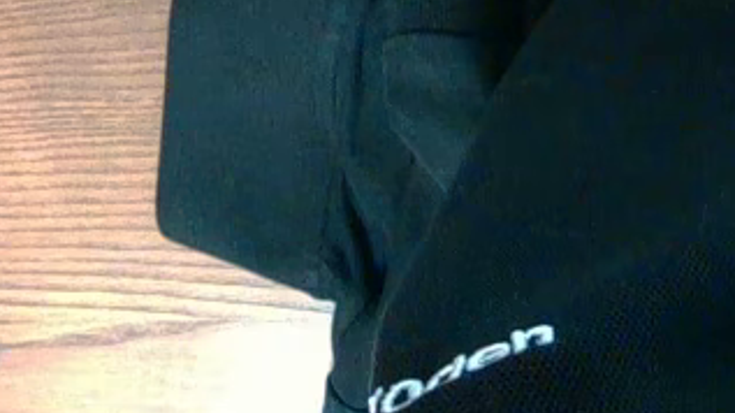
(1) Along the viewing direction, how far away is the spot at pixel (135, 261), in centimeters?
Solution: 29.9 centimeters
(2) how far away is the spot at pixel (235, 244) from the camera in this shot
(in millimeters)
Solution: 274 millimeters
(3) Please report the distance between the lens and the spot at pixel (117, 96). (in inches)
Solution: 11.1 inches
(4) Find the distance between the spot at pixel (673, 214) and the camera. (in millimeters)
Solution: 129 millimeters
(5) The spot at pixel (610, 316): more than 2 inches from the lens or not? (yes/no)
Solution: yes
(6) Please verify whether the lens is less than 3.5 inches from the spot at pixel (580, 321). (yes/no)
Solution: no
